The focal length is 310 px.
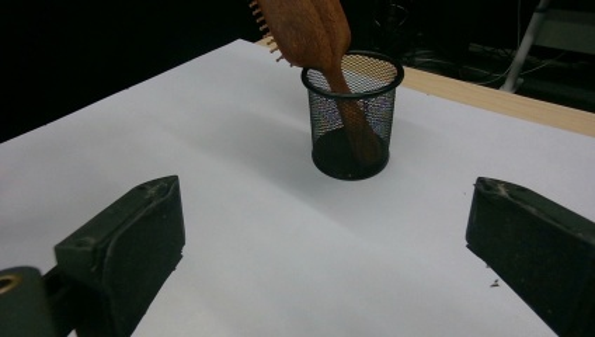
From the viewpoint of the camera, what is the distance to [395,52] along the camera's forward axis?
1821 mm

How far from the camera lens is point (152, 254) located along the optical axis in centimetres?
6.9

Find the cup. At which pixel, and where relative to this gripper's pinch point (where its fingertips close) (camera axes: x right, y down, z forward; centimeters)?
(351, 120), offset (3.7, -4.7, 14.6)

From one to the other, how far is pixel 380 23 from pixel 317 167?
1815 mm

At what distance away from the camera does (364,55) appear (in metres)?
0.292

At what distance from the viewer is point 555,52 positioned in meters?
1.574

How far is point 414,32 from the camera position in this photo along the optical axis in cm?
181.5

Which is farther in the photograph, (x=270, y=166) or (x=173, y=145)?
(x=173, y=145)

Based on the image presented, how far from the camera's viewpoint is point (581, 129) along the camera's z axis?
0.360 metres

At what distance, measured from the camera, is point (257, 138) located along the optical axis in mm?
372

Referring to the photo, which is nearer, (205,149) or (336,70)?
(336,70)

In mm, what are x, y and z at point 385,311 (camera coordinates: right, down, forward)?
(62, 100, 213)

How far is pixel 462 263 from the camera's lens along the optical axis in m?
0.233

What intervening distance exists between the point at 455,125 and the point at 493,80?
1553 millimetres

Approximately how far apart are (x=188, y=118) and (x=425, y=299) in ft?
1.162

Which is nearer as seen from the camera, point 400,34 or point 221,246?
point 221,246

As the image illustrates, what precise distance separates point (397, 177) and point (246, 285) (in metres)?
0.175

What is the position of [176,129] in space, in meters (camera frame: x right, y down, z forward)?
(-0.159, -0.050, 0.401)
